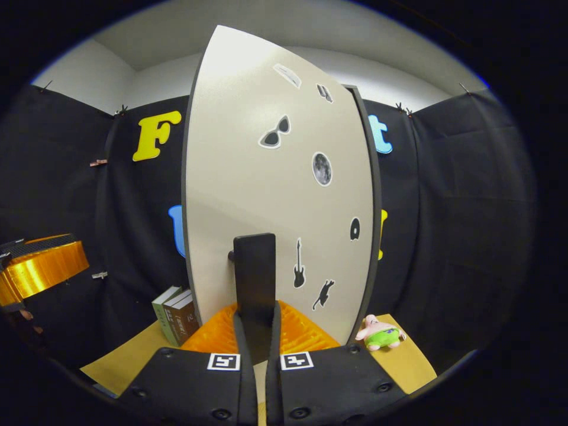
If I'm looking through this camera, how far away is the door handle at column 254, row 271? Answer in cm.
Approximately 11.5 centimetres
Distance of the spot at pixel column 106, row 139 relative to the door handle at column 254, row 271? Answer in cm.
Approximately 121.8 centimetres
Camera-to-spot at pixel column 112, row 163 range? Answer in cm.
Approximately 65.8 centimetres
